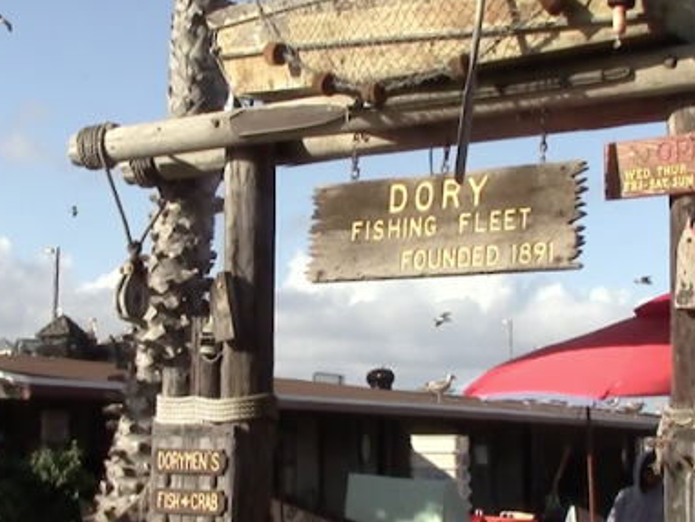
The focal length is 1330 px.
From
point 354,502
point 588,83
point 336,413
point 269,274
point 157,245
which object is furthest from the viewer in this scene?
point 336,413

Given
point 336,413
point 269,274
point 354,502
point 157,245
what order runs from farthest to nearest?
point 336,413 > point 354,502 > point 157,245 > point 269,274

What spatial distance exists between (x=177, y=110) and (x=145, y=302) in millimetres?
2259

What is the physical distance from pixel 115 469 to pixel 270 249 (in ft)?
10.2

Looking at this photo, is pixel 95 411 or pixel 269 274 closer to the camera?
pixel 269 274

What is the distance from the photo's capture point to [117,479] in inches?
375

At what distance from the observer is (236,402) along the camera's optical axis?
7.12m

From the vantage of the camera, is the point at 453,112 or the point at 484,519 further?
the point at 484,519

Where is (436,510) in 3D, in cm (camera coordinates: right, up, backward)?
(79, -221, -1181)

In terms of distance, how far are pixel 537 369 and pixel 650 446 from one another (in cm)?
138

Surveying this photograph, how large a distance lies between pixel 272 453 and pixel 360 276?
1342mm

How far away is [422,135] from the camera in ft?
22.2

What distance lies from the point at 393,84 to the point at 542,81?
726mm

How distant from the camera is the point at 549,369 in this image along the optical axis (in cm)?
736

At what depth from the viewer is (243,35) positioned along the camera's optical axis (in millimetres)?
7066

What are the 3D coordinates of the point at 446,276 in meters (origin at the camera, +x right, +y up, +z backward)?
(0.46, -0.07, -6.32)

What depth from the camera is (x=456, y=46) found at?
636 centimetres

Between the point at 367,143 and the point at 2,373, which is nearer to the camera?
the point at 367,143

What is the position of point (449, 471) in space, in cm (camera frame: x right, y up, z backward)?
(129, -267, -1686)

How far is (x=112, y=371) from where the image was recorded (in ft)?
48.6

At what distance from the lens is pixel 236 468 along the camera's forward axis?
278 inches

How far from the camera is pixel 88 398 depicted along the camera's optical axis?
1309cm

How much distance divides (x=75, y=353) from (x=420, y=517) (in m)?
7.49
